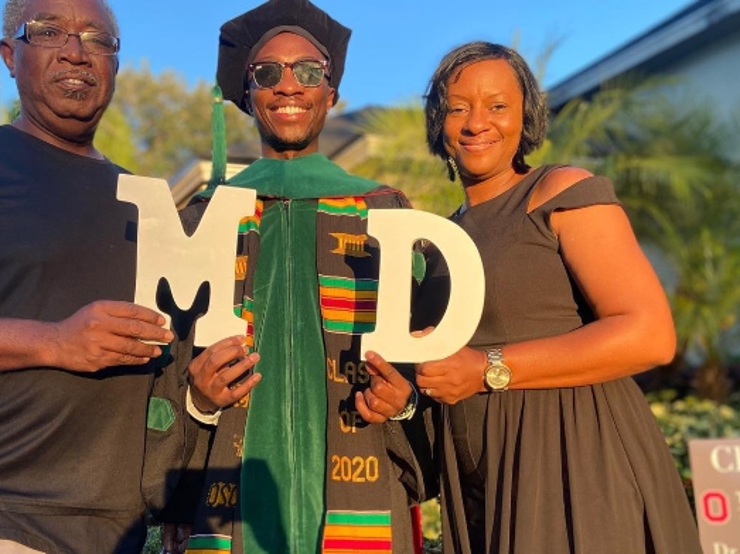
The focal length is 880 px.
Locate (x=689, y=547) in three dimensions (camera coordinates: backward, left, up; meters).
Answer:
(-2.24, -0.81, -0.68)

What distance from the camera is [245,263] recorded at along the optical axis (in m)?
2.62

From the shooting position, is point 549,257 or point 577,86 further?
point 577,86

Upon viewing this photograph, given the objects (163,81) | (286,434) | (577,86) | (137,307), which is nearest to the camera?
(137,307)

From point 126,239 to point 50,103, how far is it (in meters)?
0.45

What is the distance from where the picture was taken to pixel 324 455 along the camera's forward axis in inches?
96.6

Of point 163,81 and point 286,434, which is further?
point 163,81

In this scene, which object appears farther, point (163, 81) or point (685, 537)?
point (163, 81)

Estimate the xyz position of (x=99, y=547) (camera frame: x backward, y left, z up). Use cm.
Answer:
(-230, 71, -71)

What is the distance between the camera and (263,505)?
242 cm

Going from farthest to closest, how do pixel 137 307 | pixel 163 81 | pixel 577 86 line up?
pixel 163 81
pixel 577 86
pixel 137 307

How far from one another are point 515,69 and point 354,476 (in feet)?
4.12

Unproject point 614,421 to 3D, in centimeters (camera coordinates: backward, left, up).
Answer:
(-224, -62, -37)

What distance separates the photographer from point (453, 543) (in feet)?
7.93

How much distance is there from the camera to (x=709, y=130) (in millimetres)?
9343

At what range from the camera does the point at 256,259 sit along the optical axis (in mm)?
2618

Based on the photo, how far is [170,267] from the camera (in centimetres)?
220

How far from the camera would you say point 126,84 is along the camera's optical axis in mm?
28731

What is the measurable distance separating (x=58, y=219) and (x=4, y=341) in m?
0.44

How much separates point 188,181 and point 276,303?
575 cm

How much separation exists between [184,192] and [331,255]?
19.5ft

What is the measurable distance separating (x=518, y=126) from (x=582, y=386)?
0.79 meters

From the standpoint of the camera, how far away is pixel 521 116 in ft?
8.47
